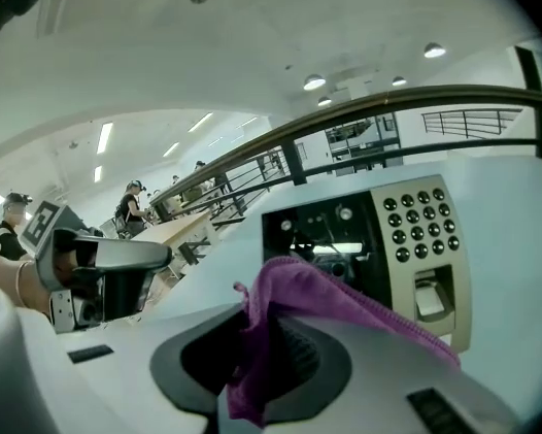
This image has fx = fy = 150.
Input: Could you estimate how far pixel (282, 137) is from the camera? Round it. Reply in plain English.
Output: I'd estimate 0.67 meters.
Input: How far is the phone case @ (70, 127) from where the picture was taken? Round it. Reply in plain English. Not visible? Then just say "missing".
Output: missing
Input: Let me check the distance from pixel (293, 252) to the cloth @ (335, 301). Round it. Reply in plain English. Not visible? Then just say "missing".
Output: Looks like 0.05 meters.
